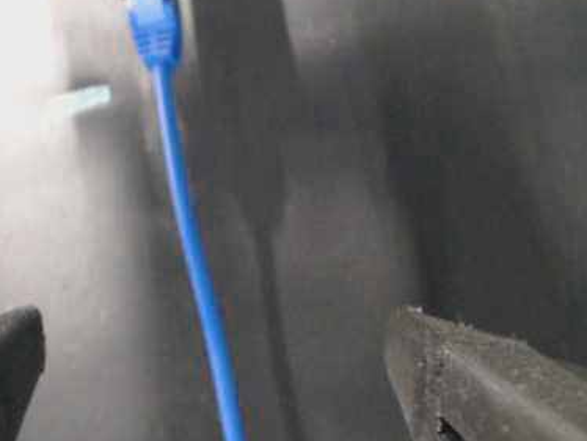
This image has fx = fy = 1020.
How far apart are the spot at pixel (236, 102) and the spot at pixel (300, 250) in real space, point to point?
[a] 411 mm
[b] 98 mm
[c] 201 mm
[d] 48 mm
[d] 48 mm
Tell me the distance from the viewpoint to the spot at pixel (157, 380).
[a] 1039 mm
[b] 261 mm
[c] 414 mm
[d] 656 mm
[b] 261 mm
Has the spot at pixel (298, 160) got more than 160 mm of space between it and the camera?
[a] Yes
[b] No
[a] Yes
